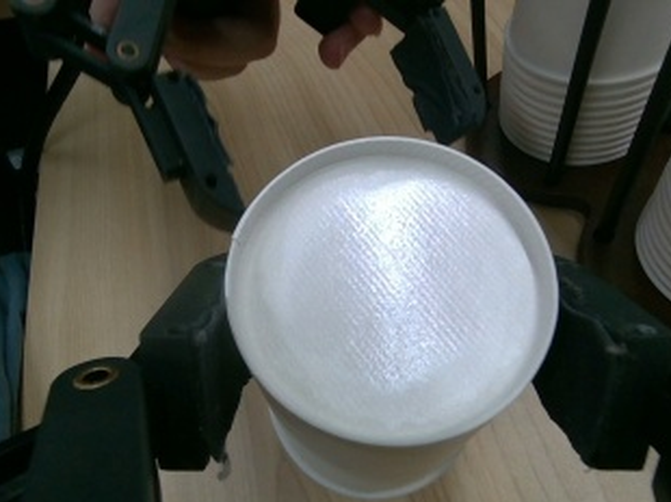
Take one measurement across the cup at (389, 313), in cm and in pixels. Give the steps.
True span ~ 5.2 cm
Endpoints: (264, 191), (495, 416)
Span in the image = sqrt((495 - 264)**2 + (416 - 191)**2) = 322 px
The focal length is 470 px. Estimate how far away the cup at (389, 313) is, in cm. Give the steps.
Depth = focal length * true span / span in the image = 470 * 5.2 / 322 = 7.6 cm
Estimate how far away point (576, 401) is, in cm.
7.7
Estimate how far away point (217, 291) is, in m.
0.080
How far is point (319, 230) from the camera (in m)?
0.083
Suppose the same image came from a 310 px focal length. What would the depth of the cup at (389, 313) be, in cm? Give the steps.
Depth = focal length * true span / span in the image = 310 * 5.2 / 322 = 5.0 cm
